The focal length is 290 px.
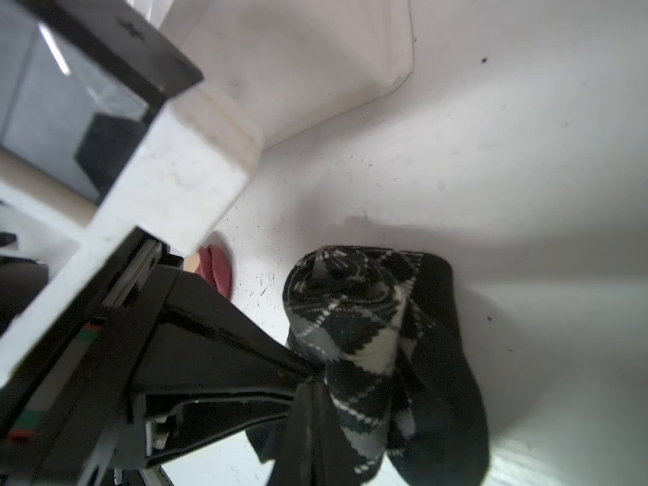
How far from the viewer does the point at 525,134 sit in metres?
0.108

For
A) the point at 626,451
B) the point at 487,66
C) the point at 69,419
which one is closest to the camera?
the point at 69,419

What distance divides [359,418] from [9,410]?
101 millimetres

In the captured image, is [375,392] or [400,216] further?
[400,216]

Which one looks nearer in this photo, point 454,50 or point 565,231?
point 565,231

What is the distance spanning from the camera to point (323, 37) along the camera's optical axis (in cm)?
11.0

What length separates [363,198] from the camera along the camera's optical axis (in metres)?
0.156

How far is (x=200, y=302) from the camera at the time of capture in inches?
4.39

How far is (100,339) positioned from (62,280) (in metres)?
0.028

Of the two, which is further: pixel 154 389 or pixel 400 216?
pixel 400 216

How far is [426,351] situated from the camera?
106 millimetres

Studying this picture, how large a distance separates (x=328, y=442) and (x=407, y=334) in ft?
0.173

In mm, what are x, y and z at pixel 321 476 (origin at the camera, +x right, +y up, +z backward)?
(-1, -46, -62)

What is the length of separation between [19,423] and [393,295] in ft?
0.360

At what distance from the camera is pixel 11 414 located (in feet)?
0.222

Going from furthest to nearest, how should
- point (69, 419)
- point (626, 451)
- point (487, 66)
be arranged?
point (487, 66) → point (626, 451) → point (69, 419)

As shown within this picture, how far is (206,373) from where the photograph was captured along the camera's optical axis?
0.096 metres

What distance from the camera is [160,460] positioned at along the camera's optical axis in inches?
4.42

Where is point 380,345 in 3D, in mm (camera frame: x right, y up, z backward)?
(20, -34, -103)

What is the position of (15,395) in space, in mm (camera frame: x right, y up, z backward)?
(-78, -36, -70)

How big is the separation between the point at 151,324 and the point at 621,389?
149mm

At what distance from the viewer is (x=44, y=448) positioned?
64 mm
